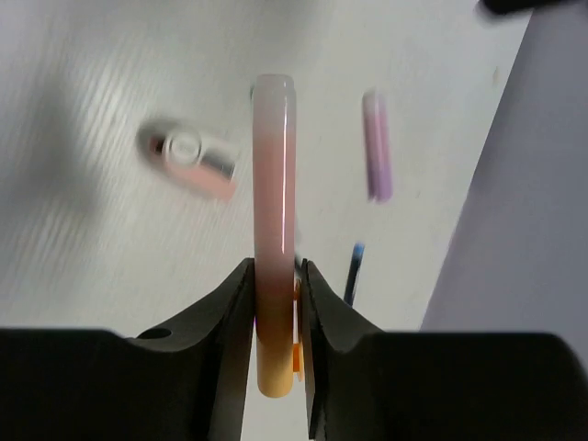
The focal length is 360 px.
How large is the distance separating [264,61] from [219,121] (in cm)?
6.0

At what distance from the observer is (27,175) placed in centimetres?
18.6

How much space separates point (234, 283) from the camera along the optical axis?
11.2 centimetres

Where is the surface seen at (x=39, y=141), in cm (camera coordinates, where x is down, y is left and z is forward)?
(-4.4, 13.3, 18.6)

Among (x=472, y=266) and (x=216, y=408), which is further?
(x=472, y=266)

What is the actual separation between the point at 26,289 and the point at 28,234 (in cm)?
3.2

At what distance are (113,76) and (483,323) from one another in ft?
2.050

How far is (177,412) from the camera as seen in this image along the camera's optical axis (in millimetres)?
59

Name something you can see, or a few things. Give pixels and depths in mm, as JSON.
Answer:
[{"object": "stubby orange-and-pink highlighter", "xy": [200, 175], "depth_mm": 231}]

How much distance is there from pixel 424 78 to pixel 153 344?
45.5 centimetres

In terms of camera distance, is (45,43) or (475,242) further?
(475,242)

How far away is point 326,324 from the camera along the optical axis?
80mm

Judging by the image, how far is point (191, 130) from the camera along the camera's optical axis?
0.710 ft

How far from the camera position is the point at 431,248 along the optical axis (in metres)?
0.581

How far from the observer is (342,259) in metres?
0.409

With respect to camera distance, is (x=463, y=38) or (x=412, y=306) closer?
(x=463, y=38)

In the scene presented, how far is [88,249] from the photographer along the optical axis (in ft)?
0.712

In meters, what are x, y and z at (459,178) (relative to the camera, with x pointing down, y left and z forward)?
(-0.078, -0.272, 0.588)
